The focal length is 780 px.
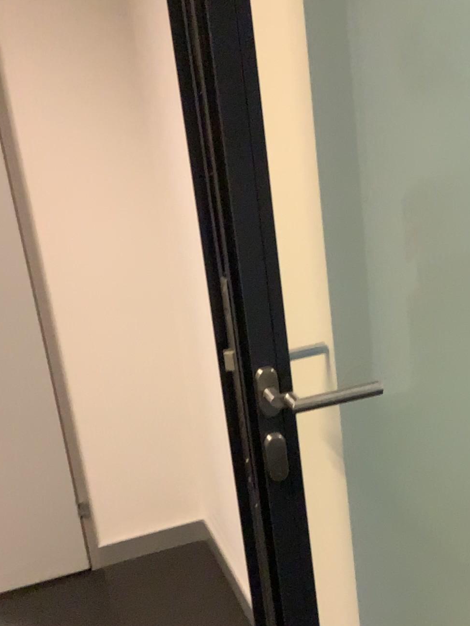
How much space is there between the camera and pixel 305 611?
117 centimetres

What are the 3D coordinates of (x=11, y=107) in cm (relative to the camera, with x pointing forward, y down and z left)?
(234, -61, 66)

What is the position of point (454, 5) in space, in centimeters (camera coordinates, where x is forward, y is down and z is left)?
(117, -46, -33)

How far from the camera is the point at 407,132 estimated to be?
3.91ft

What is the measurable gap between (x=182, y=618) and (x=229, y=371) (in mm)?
1538

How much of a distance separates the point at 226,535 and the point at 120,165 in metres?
1.29

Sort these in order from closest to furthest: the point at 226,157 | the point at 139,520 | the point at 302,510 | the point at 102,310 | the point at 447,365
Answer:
1. the point at 226,157
2. the point at 302,510
3. the point at 447,365
4. the point at 102,310
5. the point at 139,520

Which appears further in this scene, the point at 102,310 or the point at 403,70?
the point at 102,310

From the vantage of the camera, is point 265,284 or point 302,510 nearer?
point 265,284

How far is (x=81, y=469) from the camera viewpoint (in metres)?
2.62

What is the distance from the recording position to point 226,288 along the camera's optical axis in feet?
3.47

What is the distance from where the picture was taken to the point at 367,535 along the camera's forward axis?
1.31 metres

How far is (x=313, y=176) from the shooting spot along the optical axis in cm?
118

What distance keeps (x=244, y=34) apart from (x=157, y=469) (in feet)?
6.51

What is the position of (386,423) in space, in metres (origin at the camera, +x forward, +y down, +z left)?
(1.28, 0.18, -0.25)

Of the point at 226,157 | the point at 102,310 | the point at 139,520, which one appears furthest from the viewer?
the point at 139,520

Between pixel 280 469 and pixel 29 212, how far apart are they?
1578 mm

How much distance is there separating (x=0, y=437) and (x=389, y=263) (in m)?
1.70

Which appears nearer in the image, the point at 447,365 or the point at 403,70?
the point at 403,70

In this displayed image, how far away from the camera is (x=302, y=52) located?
44.2 inches

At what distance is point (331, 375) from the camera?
4.28 ft

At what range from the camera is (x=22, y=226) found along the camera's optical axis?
241 centimetres

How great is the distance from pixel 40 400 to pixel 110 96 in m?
0.99
